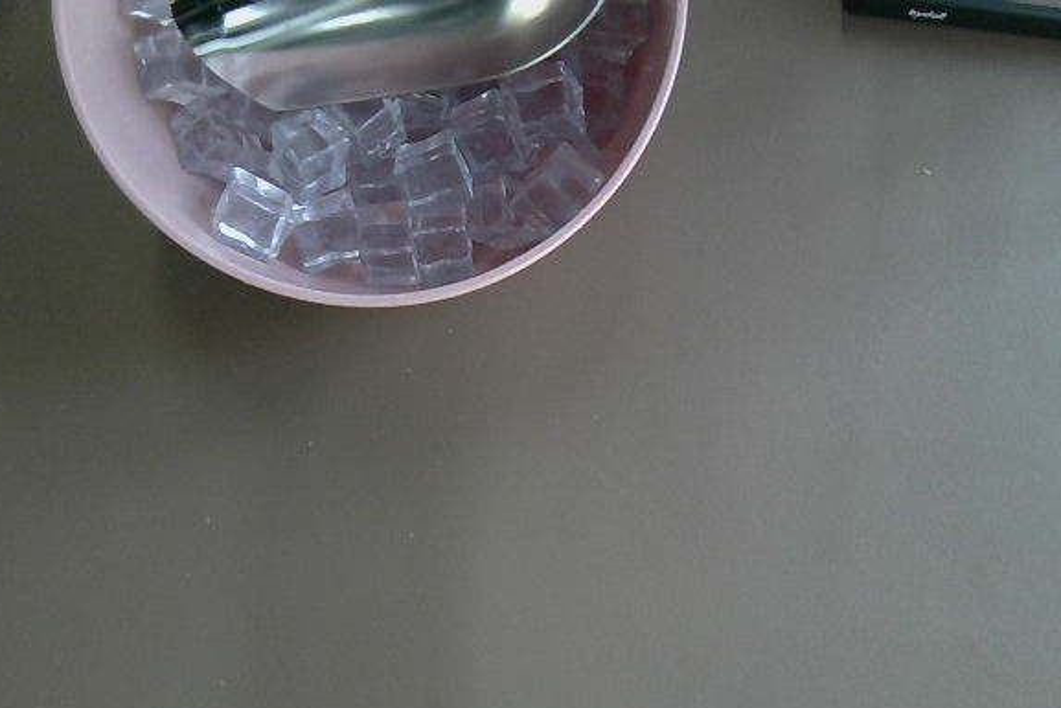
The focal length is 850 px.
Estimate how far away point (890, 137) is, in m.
0.364
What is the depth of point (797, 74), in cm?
36.4
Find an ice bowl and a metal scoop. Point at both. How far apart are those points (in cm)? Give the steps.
Ice bowl: pixel (125, 127), depth ≈ 28.7 cm
Metal scoop: pixel (293, 54), depth ≈ 28.6 cm
Offset across the image ≈ 6.2 cm
Depth offset = 28.7 - 28.6 = 0.1 cm
Straight-line distance = √(offset across the image² + depth offset²) = √(6.2² + 0.1²) = 6.2 cm
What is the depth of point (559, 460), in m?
0.364
